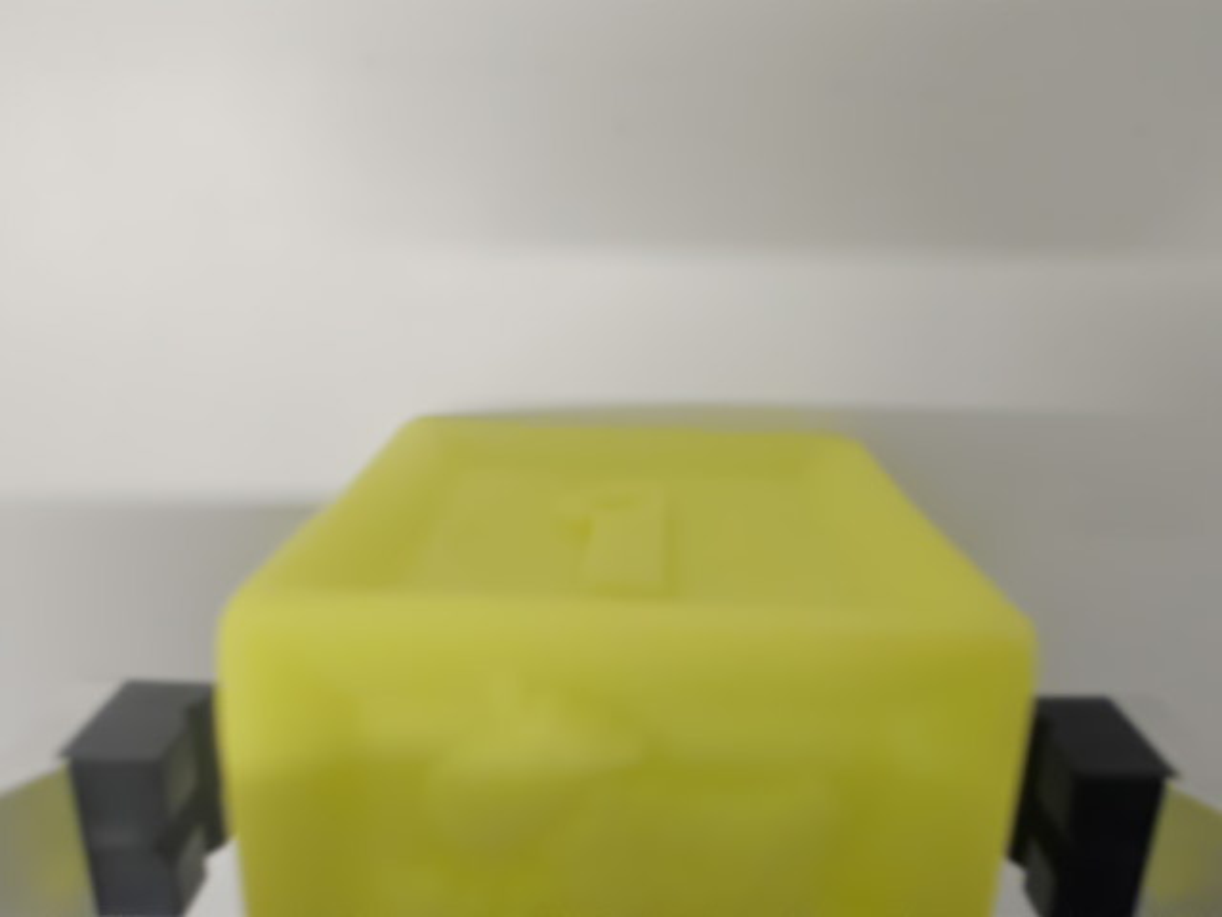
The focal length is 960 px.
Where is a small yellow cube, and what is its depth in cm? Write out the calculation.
Pixel: (569, 669)
Edge pixels: (222, 668), (1032, 668)
Apparent span = 1032 - 222 = 810 px
Actual span ~ 5.4 cm
Distance from the camera = focal length * actual span / apparent span = 960 * 5.4 / 810 = 6.4 cm
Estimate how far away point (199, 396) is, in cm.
11.5
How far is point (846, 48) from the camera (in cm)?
10.5
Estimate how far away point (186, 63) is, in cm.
10.6
